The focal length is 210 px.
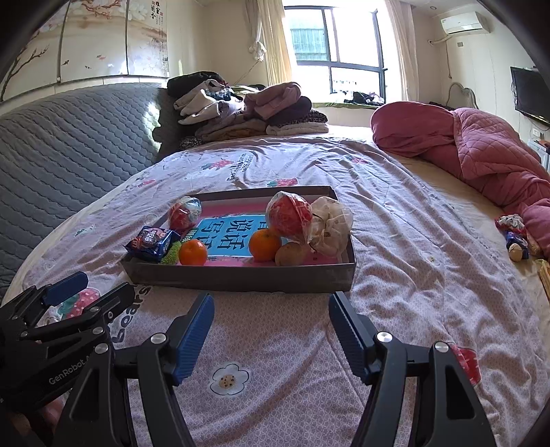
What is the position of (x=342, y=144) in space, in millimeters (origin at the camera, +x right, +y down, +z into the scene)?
(282, -387, 755)

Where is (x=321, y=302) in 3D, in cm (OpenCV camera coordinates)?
(4.9, 6.2, 20.3)

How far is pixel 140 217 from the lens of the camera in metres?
0.389

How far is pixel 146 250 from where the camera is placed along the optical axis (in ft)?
0.793

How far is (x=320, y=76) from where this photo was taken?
8.328 ft

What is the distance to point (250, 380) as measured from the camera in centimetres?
14.3

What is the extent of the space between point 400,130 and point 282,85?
0.791 metres

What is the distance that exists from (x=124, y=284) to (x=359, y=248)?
26.7 centimetres

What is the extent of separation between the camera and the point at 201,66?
1.852 metres

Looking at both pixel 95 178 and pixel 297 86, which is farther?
pixel 297 86

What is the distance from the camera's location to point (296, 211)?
0.215 m

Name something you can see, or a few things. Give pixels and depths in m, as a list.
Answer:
- tray [241,275]: 0.215 m

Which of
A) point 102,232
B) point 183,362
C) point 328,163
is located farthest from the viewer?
point 328,163

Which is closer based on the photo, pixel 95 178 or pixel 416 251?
pixel 416 251

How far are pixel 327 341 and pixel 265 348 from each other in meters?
0.054

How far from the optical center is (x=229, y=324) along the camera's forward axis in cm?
18.8

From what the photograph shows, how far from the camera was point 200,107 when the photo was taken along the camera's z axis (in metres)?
1.124

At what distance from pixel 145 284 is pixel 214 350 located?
15.2 centimetres
